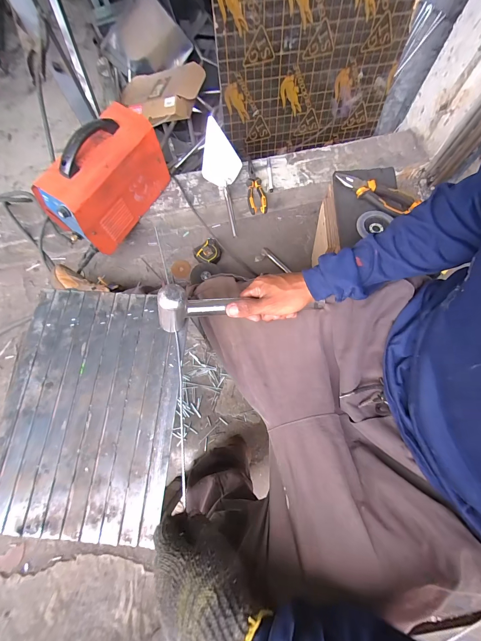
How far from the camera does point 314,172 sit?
0.88 meters

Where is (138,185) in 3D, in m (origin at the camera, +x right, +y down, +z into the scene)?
(-0.284, -0.379, 0.749)

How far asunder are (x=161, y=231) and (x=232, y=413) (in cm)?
62.9

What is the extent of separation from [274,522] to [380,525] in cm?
11.4

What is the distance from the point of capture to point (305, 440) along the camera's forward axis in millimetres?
346

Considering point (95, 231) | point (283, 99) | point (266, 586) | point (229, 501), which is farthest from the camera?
point (283, 99)

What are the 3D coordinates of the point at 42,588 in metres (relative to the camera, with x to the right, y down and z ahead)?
(-0.482, 0.654, 0.653)

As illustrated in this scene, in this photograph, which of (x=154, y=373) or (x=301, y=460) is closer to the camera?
(x=301, y=460)

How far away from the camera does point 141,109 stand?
1.11 m

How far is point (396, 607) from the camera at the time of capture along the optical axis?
25.9 cm

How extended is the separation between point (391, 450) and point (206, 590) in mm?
249

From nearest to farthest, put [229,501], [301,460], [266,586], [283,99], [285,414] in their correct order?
[266,586] < [301,460] < [285,414] < [229,501] < [283,99]

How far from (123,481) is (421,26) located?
1.32 metres

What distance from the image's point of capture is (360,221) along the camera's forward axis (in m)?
0.58

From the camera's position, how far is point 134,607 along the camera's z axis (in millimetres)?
645

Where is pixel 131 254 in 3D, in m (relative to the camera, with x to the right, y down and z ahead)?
(-0.369, -0.225, 0.911)

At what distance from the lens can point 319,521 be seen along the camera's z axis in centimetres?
29.4

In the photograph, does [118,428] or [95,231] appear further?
[95,231]

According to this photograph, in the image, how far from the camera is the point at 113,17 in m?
1.05

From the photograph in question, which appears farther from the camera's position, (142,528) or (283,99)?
(283,99)

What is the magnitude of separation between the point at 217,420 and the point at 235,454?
12.7 centimetres

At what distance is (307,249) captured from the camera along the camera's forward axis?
0.90 meters

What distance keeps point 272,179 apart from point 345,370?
0.72 meters
